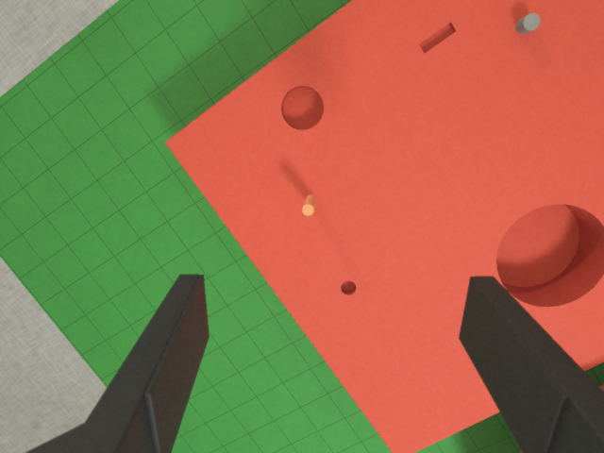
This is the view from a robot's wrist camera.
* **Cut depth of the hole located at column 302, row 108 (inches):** 0.3 inches
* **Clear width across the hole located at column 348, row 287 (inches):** 0.3 inches
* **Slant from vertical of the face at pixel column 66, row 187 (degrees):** 90 degrees
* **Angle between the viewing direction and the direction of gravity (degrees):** 15 degrees
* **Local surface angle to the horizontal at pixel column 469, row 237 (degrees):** 0 degrees
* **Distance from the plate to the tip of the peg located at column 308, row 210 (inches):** 0.9 inches
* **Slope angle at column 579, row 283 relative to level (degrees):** 90 degrees
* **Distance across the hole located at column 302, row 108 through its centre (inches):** 0.8 inches
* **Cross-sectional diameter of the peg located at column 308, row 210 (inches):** 0.2 inches
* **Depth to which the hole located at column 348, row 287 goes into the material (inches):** 0.2 inches
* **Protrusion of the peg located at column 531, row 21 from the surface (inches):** 0.3 inches
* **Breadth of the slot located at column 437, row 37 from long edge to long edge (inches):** 0.2 inches
